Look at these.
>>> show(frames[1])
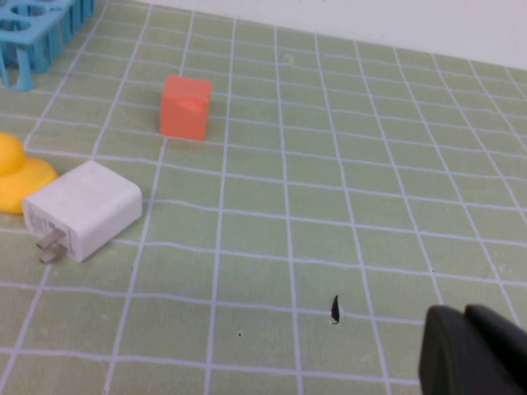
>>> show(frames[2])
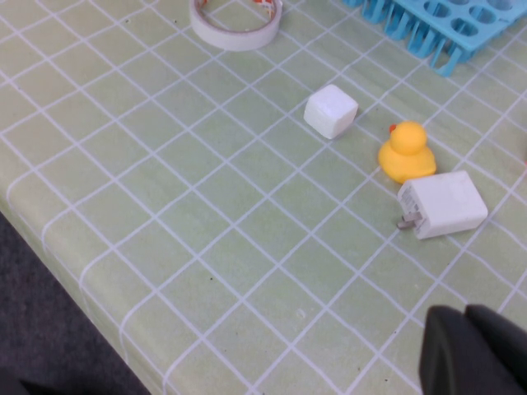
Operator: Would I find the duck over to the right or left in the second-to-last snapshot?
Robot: left
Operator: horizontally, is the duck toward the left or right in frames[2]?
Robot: right
